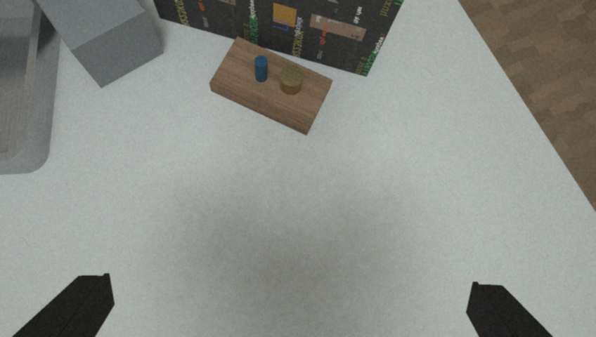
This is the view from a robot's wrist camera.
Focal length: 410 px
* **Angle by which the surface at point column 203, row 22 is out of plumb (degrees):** 0°
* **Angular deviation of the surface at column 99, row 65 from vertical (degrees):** 0°
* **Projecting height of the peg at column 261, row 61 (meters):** 0.026 metres
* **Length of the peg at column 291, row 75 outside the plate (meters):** 0.016 metres
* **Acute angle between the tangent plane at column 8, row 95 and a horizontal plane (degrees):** 0°
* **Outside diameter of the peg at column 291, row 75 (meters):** 0.019 metres
